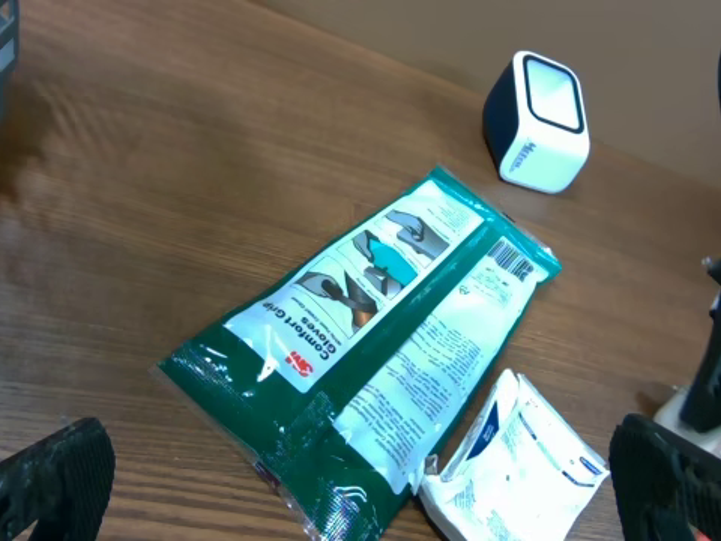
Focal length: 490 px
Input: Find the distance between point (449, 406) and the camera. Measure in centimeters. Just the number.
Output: 28.8
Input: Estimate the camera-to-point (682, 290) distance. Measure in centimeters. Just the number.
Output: 50.4
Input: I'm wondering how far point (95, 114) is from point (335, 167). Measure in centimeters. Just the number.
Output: 18.2
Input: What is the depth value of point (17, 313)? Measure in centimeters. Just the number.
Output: 24.2
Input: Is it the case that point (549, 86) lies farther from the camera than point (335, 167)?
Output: yes
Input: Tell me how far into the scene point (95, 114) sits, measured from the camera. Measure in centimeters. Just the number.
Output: 34.7
